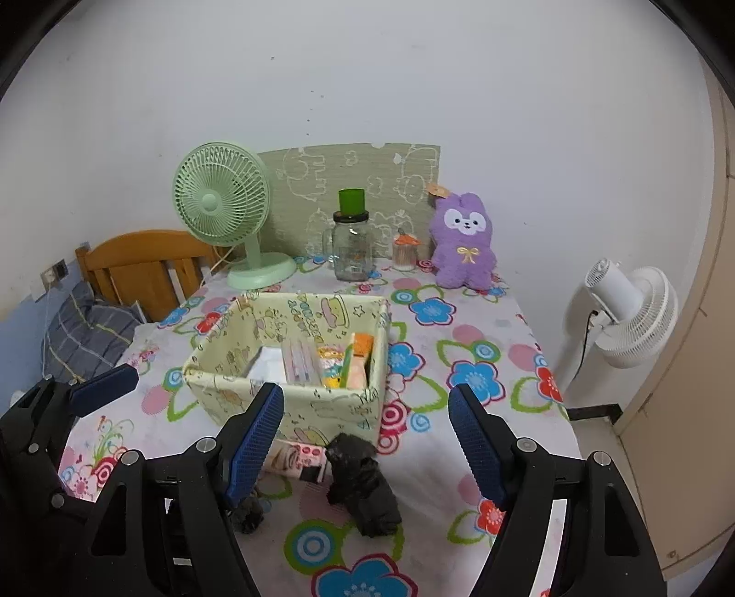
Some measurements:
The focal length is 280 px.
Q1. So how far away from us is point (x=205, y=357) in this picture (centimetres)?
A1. 27.0 cm

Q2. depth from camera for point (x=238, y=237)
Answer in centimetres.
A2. 50.7 cm

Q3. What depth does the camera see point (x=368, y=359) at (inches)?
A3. 10.8 in

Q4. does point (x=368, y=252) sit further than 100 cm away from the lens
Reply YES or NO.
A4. NO

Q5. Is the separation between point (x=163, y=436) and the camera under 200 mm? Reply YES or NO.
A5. NO

